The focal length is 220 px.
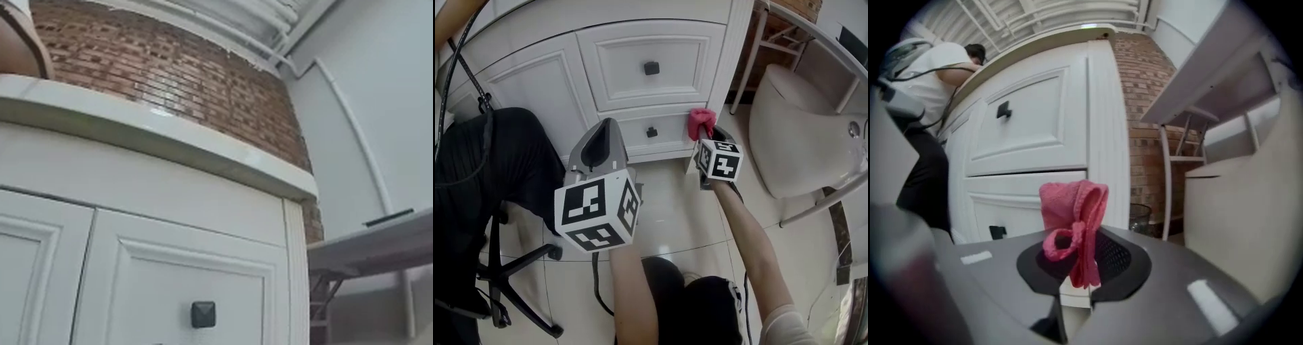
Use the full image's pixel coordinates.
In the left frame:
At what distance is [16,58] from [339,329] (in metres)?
1.398

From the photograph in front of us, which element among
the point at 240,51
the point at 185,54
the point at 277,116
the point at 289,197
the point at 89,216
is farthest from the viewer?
the point at 240,51

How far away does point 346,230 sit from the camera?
120.9 centimetres

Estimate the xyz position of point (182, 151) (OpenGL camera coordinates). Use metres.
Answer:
(-0.045, 0.029, -0.301)

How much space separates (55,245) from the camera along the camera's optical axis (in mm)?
177

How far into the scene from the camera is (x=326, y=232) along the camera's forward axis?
4.290ft

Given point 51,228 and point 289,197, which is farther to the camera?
point 289,197

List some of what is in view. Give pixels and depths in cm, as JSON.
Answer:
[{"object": "drawers", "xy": [193, 295], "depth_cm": 22.7}]

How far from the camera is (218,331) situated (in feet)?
0.714

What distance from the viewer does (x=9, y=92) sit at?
0.657 feet

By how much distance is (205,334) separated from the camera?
0.208m

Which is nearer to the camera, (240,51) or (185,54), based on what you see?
(185,54)

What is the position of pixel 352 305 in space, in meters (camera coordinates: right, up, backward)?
(0.699, -0.582, -0.896)

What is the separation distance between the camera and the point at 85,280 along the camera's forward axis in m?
0.174

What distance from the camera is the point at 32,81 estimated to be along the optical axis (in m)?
0.224

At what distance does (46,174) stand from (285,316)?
1.235ft

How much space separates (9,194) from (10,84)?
0.144 m

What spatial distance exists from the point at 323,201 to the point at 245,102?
82.4cm
